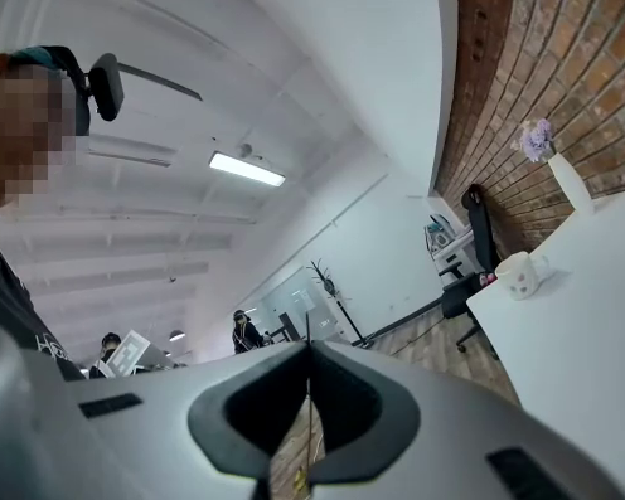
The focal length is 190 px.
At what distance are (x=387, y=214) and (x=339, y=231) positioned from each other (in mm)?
894

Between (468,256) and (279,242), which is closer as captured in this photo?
(468,256)

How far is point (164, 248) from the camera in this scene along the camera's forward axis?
3.403 meters

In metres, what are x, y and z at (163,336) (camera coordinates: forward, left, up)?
(5.465, 5.382, -3.180)

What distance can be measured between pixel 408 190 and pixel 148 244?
4.943 meters

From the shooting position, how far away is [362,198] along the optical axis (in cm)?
319.4

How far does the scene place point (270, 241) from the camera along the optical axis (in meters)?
4.238

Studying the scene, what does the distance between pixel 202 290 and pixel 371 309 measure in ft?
16.661

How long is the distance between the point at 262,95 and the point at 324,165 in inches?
72.70

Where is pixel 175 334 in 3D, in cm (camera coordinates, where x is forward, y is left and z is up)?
(541.3, 471.0, -294.8)

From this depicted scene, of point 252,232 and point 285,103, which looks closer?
point 285,103

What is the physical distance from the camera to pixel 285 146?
2.763 m

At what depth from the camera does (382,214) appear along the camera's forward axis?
9.989 feet

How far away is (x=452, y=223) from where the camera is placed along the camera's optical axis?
2432mm

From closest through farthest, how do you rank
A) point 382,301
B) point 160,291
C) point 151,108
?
point 151,108
point 382,301
point 160,291

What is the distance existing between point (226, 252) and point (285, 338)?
2.790 metres

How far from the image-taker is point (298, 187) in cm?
378.7

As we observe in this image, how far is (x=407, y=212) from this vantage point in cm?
284.6

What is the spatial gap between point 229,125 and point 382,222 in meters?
2.677

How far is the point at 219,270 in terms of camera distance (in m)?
5.212

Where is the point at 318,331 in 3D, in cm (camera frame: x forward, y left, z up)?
(380.9, -12.3, -171.9)

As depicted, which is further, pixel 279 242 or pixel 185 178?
pixel 279 242

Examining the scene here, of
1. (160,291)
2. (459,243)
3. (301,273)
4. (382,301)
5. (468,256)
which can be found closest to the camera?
(459,243)
